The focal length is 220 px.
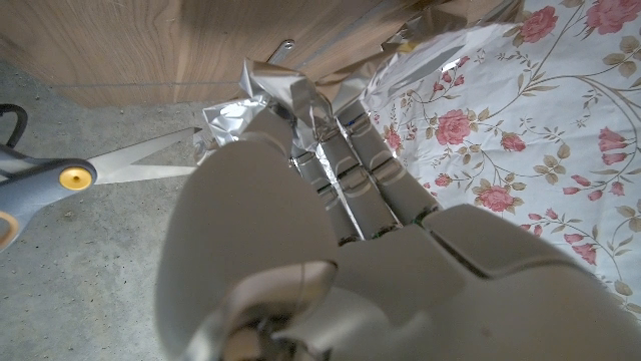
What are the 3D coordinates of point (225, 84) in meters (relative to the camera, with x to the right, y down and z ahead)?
(-0.244, -0.253, 0.608)

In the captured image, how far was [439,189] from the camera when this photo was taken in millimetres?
625

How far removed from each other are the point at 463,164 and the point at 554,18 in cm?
28.2

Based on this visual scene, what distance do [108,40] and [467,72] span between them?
0.659 metres

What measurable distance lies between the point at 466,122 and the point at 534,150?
138mm

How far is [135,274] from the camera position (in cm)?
71.2

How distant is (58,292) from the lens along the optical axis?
2.039 feet

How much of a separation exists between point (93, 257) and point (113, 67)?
551 mm

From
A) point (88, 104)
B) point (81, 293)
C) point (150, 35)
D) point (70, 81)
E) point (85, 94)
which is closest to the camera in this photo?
point (150, 35)

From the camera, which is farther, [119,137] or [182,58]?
[119,137]

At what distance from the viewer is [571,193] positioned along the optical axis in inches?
16.46

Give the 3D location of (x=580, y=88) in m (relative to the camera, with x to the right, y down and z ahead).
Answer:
(0.447, -0.150, 0.376)

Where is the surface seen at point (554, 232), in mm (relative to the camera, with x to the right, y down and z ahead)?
(481, 86, 449)

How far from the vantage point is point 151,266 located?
2.408 feet

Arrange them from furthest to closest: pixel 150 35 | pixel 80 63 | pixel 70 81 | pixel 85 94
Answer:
1. pixel 85 94
2. pixel 70 81
3. pixel 80 63
4. pixel 150 35

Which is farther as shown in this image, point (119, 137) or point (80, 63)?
point (119, 137)

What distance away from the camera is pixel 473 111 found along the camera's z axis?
514 millimetres

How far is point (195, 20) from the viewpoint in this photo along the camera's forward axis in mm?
293

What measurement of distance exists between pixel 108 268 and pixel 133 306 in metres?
0.141

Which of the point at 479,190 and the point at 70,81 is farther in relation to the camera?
the point at 479,190

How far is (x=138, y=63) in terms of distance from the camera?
39.1 centimetres

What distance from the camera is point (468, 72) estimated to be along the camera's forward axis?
1.647 ft

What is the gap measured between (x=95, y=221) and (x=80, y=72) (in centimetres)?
44.4
